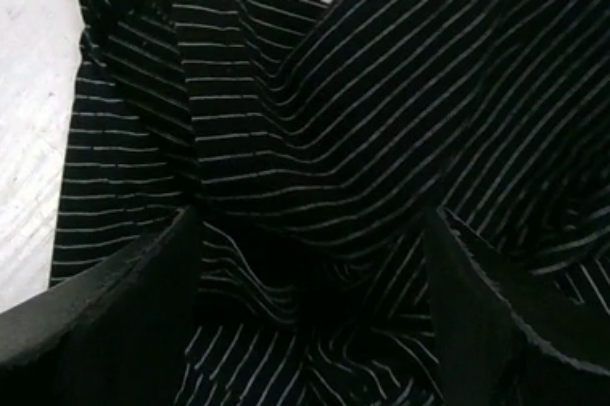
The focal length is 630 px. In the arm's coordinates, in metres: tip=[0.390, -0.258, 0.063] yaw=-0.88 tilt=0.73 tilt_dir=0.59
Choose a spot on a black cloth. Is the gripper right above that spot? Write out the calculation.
Black cloth: at (605, 99)
Going straight down, the gripper lands at: (309, 183)
Offset right in the image ≈ 0.092 m
Offset up in the image ≈ 0.023 m
Image right, in the arm's axes = (cos(yaw), sin(yaw)) = (cos(-0.88), sin(-0.88)) = (0.637, -0.771)
Image up, in the arm's axes = (-sin(yaw), cos(yaw)) = (0.771, 0.637)
Move = offset right × image right + offset up × image up = 0.092 × (0.637, -0.771) + 0.023 × (0.771, 0.637) = (0.076, -0.056) m
Target = tip + move = (0.390, -0.258) + (0.076, -0.056) = (0.466, -0.314) m
Distance to move = √(0.076² + (-0.056)²) = 0.094 m
Lined up (within 0.02 m)? 0.094 ≥ 0.02, so no
